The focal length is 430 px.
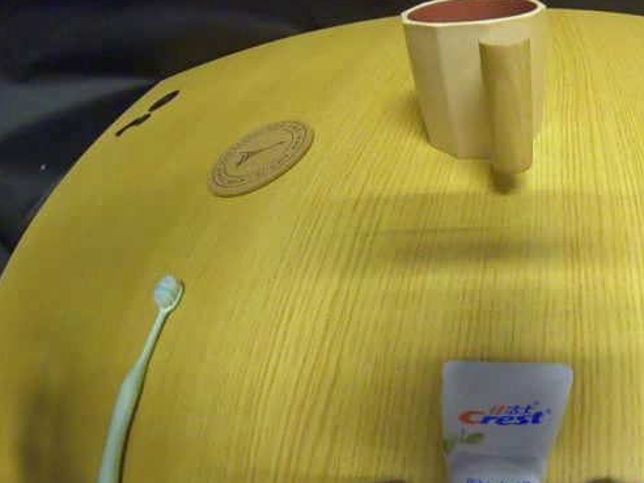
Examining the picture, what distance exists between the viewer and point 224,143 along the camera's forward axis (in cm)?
38.9

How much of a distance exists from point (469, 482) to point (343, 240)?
0.518 ft

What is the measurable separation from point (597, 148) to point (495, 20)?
11.6 cm

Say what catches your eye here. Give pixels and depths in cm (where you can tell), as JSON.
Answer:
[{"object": "toothbrush", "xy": [117, 444]}, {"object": "coaster", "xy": [262, 157], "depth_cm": 33.8}, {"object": "cup", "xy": [477, 79]}]

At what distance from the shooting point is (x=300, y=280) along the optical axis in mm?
231

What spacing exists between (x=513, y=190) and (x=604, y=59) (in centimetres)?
22.6

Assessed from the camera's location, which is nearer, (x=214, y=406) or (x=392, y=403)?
(x=392, y=403)

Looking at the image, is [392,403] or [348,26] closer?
[392,403]

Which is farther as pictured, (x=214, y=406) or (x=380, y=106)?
(x=380, y=106)

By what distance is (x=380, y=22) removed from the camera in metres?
0.515

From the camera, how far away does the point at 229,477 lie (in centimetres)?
17.3

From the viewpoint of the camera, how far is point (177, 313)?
0.259 metres

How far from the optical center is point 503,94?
17.2cm

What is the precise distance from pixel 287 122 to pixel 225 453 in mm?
295

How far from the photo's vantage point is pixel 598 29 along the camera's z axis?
1.131 ft

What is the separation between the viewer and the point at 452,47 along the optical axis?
0.194 m

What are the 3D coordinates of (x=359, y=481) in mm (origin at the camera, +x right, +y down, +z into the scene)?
(7, 109, 147)

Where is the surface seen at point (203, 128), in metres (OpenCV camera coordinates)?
(-0.141, -0.139, 0.441)
